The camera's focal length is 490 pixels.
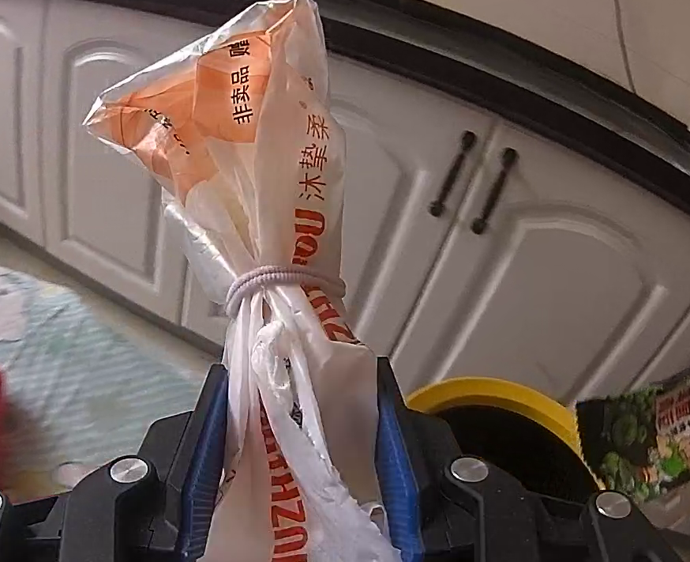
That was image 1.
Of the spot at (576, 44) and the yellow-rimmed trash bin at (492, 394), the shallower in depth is the yellow-rimmed trash bin at (492, 394).
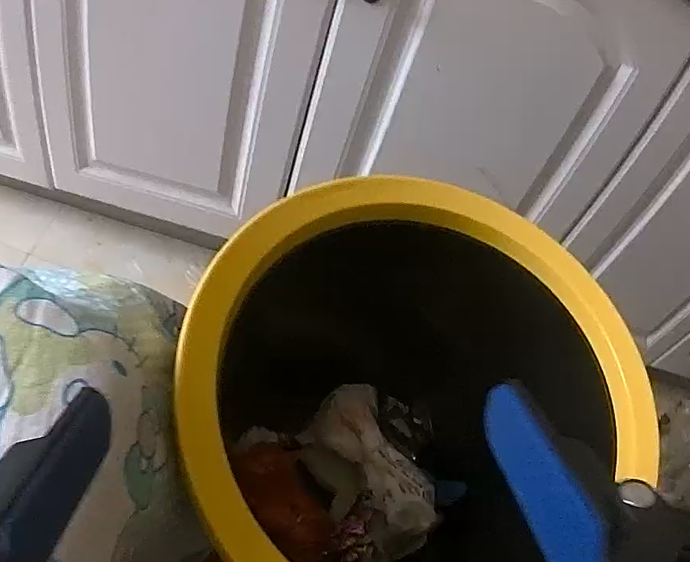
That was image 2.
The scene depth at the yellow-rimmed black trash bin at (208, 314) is 8 inches.
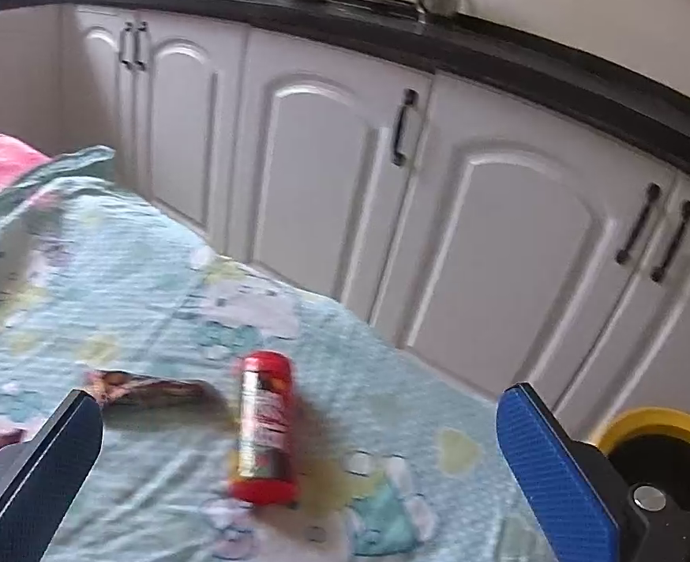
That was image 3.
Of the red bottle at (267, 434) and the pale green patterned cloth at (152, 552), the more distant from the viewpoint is the red bottle.
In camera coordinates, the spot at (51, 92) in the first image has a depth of 30 inches.
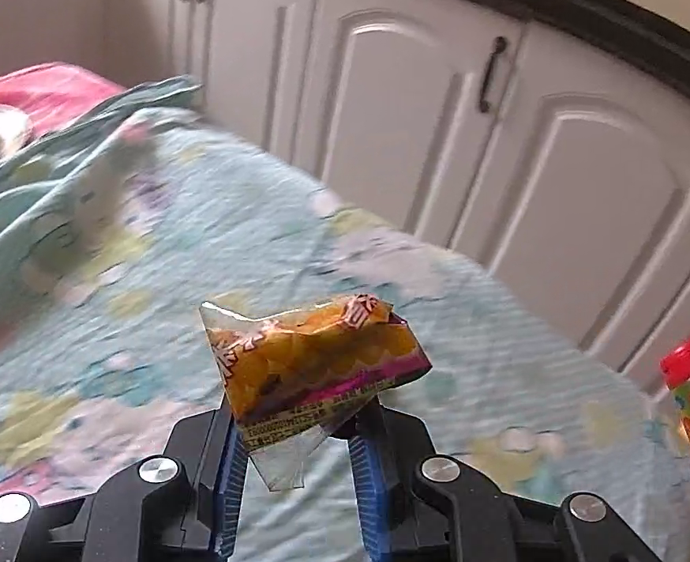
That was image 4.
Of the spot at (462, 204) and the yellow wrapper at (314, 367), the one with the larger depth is the spot at (462, 204).
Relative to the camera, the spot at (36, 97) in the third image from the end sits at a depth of 23 inches.
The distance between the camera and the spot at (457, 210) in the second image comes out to 12 inches.
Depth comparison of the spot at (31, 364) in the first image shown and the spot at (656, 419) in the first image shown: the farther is the spot at (31, 364) in the first image shown.
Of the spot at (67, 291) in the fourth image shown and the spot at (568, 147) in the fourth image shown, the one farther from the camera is the spot at (568, 147) in the fourth image shown.
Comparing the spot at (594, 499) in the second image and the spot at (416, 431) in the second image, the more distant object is the spot at (416, 431) in the second image.
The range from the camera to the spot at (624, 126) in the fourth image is 23 inches.
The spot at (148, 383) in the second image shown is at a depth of 7 inches.
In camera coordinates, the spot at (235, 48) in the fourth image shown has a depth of 39 inches.
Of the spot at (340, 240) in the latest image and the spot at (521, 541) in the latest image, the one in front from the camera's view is the spot at (521, 541) in the latest image.
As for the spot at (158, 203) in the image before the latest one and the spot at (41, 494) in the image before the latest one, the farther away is the spot at (158, 203) in the image before the latest one.
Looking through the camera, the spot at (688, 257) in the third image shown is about 23 inches away.
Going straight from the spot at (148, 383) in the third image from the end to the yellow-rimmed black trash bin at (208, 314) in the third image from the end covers 2 inches.
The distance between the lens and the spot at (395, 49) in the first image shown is 22 inches.
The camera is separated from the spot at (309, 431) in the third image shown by 11 inches.
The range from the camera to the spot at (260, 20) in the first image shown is 4 inches.
